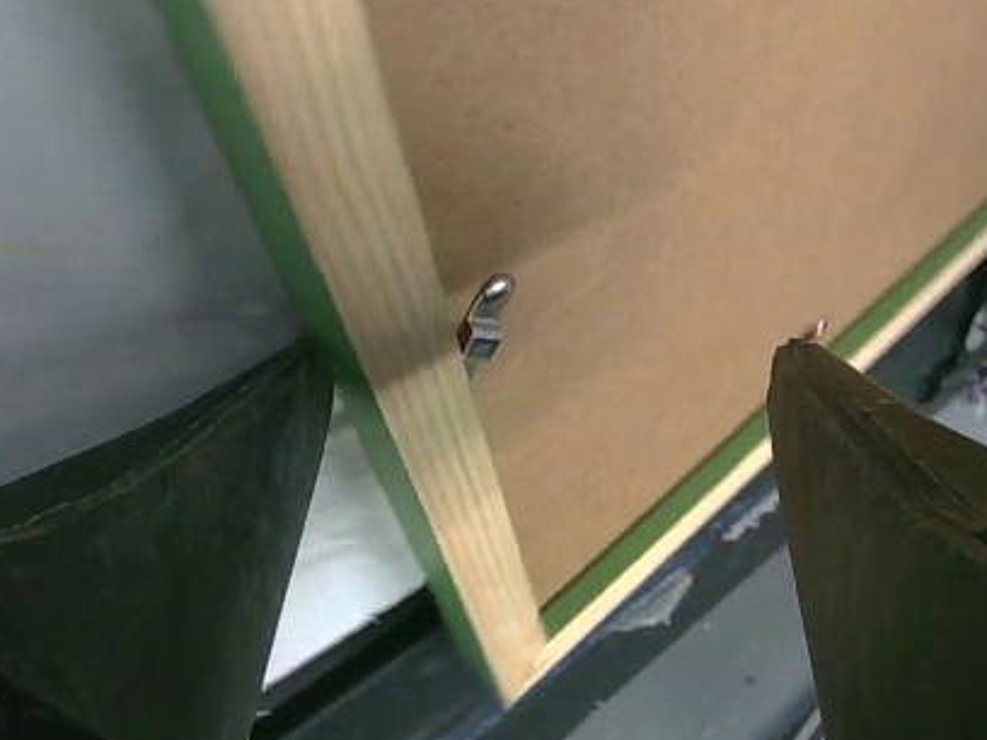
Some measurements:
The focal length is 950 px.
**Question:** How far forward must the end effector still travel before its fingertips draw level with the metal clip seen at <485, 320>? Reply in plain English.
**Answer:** In the gripper's forward direction, the gap from the tips to the metal clip seen at <485, 320> measures 1.4 cm.

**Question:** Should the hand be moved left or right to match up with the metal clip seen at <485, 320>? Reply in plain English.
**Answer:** From the hand's current position, the metal clip seen at <485, 320> is to the left.

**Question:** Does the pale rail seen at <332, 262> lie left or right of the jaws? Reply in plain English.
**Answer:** The side of the gripper that the pale rail seen at <332, 262> is on is the left.

